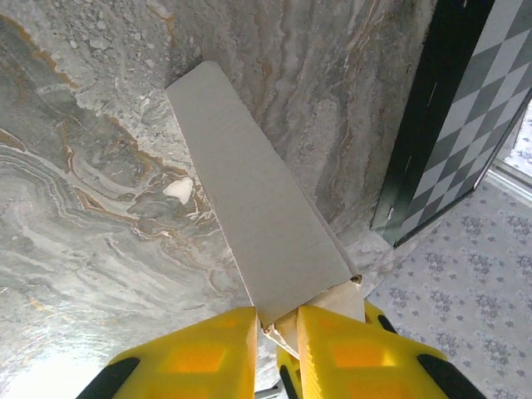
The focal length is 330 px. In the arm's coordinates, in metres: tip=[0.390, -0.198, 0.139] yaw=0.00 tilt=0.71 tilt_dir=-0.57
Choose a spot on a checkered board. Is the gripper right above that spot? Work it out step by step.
Checkered board: at (495, 83)
Where the gripper would land: (249, 288)
Gap right in the image ≈ 0.305 m
Gap up in the image ≈ -0.050 m (as if seen from straight overhead; perspective puts the point's pixel above the landing spot)
Image right, in the arm's axes = (cos(yaw), sin(yaw)) = (cos(0.00), sin(0.00)) = (1.000, 0.000)
Image up, in the arm's axes = (-sin(yaw), cos(yaw)) = (0.000, 1.000)
Move = gap right × image right + gap up × image up = 0.305 × (1.000, 0.000) + (-0.050) × (0.000, 1.000) = (0.305, -0.050) m
Target = tip + move = (0.390, -0.198) + (0.305, -0.050) = (0.695, -0.248) m
Length of the move = √(0.305² + (-0.050)²) = 0.309 m
Lined up (within 0.02 m)? 0.309 ≥ 0.02, so no
